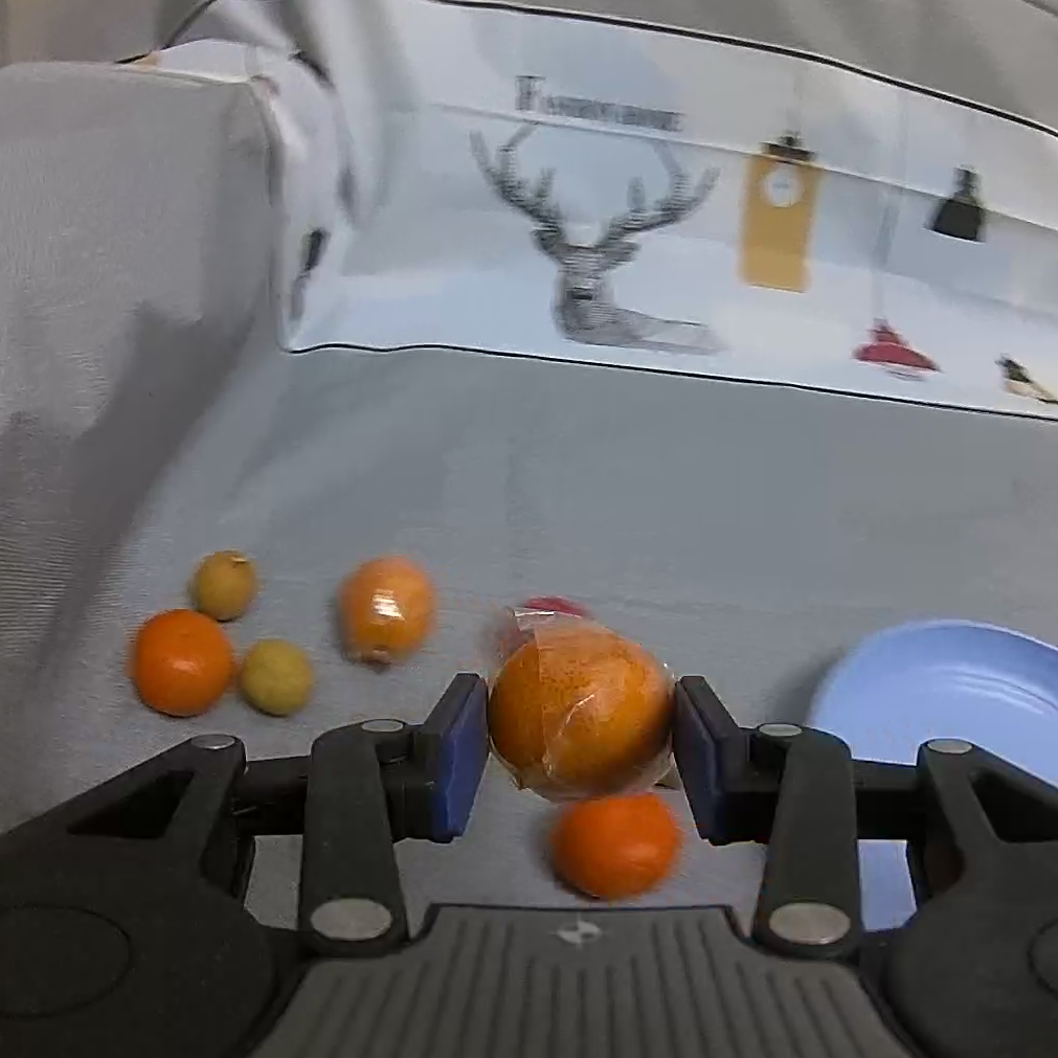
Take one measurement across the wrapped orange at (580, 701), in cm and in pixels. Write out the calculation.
Physical size ≈ 3.8 cm
Endpoints: (572, 800), (587, 617)
Size in the image = √((587 − 572)² + (800 − 617)²) = 184 px
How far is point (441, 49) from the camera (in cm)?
49.6
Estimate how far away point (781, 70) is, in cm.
54.7
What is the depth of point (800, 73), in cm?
54.8
